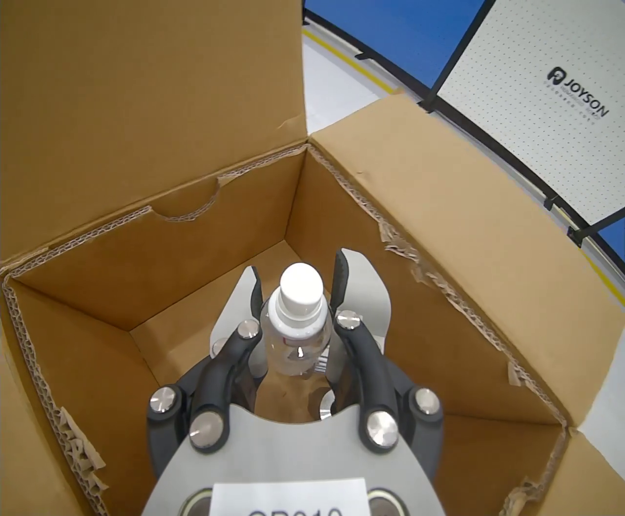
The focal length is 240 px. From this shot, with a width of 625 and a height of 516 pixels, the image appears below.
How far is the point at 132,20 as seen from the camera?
9.5cm

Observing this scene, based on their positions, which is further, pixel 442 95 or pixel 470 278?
pixel 442 95

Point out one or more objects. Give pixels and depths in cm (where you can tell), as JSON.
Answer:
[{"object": "clear bottle", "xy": [298, 318]}, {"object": "brown walls", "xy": [145, 122], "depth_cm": 12.3}]

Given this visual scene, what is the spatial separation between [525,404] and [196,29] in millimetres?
323

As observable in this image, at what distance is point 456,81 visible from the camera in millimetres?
1647

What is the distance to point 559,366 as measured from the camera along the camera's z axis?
0.159m

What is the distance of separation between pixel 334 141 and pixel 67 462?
269mm

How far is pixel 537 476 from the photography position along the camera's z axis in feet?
0.445

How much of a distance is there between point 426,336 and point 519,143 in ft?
6.995

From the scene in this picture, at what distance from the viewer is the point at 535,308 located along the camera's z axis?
174 mm

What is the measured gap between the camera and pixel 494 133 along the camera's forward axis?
5.372 ft

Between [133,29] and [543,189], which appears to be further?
[543,189]

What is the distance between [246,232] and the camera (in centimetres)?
25.4

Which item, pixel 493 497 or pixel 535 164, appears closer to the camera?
pixel 493 497

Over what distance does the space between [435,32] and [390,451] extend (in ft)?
8.017

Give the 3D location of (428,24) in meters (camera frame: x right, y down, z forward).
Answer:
(0.897, -1.693, 1.577)

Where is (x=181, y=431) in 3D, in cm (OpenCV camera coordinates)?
(-3.5, 4.9, 6.4)

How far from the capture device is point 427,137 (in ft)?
0.737
